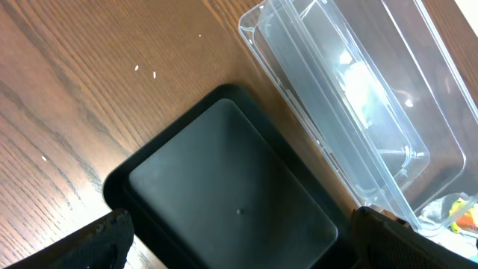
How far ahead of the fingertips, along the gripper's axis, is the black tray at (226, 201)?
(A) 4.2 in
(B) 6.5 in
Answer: B
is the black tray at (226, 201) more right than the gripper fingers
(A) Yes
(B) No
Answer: B
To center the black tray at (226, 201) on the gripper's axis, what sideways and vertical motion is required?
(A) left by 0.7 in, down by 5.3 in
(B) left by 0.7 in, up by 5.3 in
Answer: A
